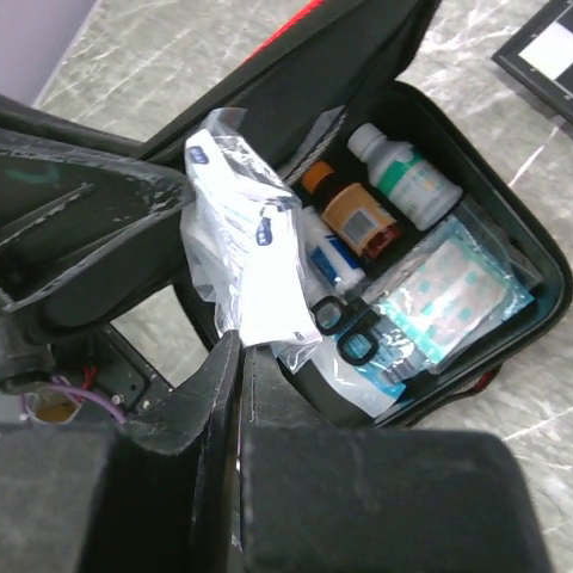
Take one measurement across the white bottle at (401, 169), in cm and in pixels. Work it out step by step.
Physical span ≈ 4.2 cm
Opposite edges: (382, 192), (418, 152)
Apparent span = sqrt((418 - 382)^2 + (192 - 152)^2) = 54 px
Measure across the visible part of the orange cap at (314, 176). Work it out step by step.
Physical span ≈ 2.8 cm
Opposite edges: (305, 186), (327, 164)
Apparent span = sqrt((327 - 305)^2 + (186 - 164)^2) = 31 px
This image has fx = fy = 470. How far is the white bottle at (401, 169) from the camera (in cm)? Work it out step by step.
Depth = focal length * physical span / apparent span = 470 * 4.2 / 54 = 36.6 cm
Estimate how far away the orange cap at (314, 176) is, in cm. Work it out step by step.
Depth = focal length * physical span / apparent span = 470 * 2.8 / 31 = 42.5 cm
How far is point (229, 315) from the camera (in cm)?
14.7
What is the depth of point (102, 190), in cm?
17.0
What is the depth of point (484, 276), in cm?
38.0
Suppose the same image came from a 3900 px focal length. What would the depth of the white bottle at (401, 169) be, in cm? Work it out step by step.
Depth = focal length * physical span / apparent span = 3900 * 4.2 / 54 = 303.3 cm
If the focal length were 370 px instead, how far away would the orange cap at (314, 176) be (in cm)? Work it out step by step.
Depth = focal length * physical span / apparent span = 370 * 2.8 / 31 = 33.4 cm
